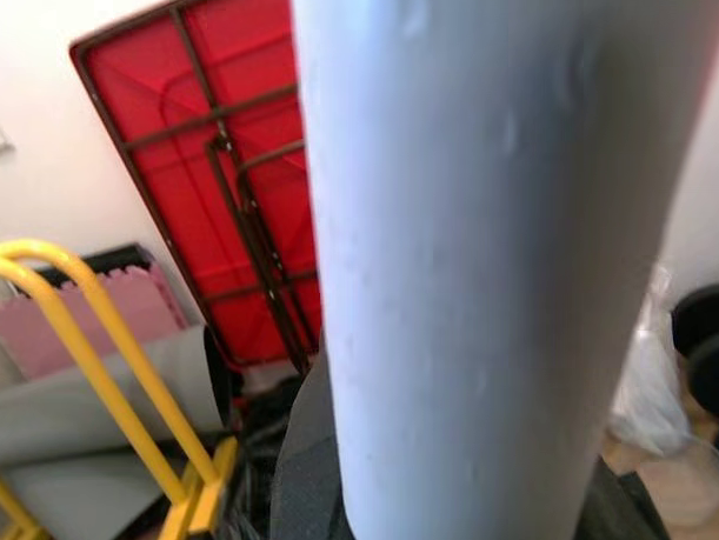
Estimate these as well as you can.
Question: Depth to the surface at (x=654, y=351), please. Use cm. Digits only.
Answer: 89.3

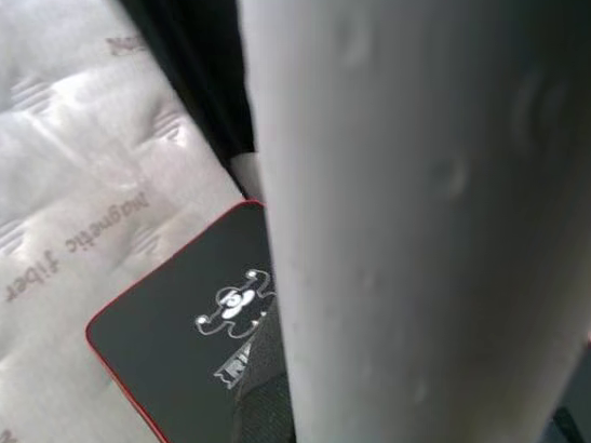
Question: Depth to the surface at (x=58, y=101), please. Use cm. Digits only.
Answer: 59.7

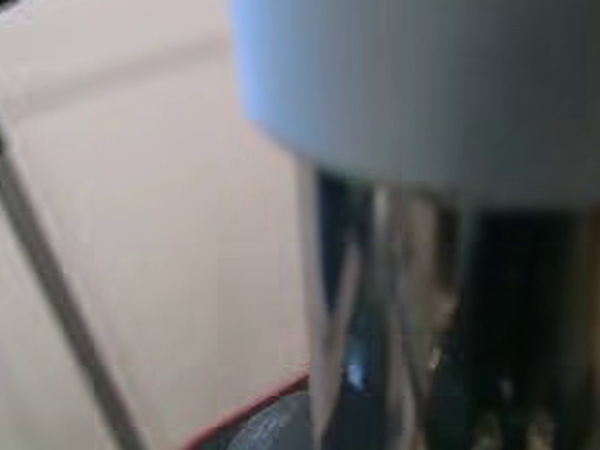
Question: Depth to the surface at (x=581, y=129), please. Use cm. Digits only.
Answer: 4.8

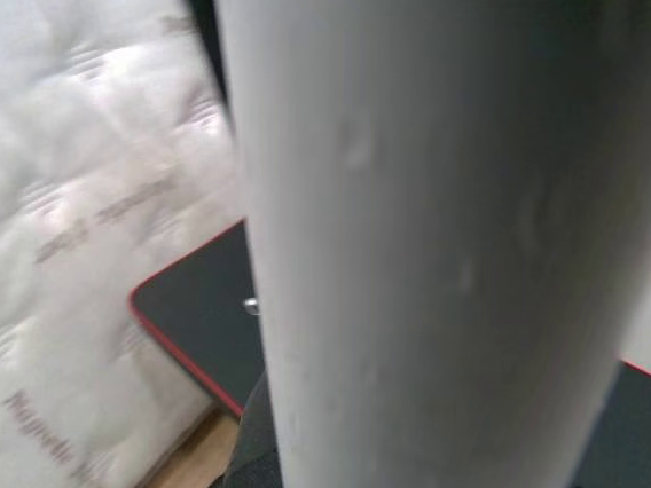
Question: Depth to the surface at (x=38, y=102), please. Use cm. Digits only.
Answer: 54.4

